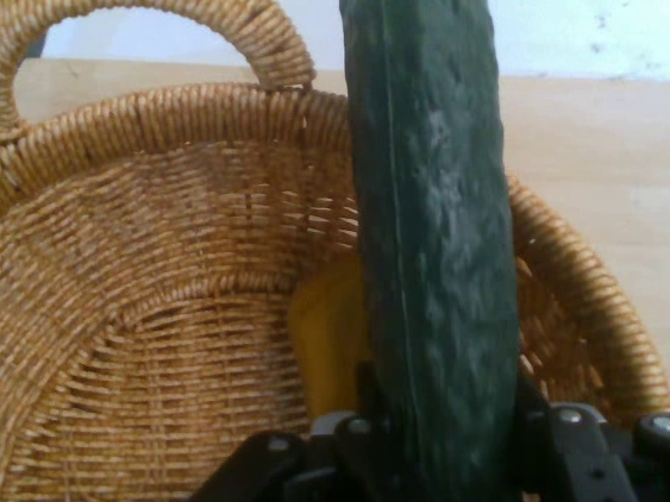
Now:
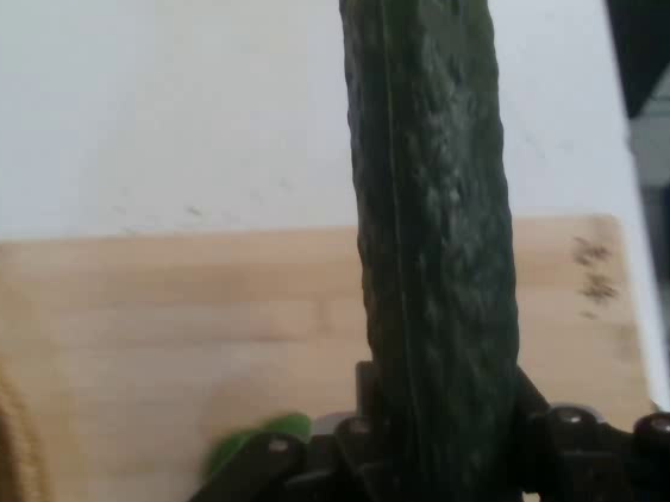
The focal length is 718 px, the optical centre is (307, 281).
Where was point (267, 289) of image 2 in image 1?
out of view
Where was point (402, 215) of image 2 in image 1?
moved
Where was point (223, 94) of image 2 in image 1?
out of view
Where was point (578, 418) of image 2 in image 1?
on the gripper
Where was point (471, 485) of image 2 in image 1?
moved
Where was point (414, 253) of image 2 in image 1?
moved
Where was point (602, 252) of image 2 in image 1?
out of view
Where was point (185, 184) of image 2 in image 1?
out of view
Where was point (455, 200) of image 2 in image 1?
moved
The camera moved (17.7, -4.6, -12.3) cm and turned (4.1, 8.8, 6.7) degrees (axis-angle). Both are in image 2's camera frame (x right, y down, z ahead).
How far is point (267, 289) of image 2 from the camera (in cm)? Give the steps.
In image 1: out of view, so can't triangulate
Depth by eye ≈ 41.6 cm
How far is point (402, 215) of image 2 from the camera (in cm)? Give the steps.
In image 1: it moved, so can't triangulate
Depth by eye ≈ 14.1 cm
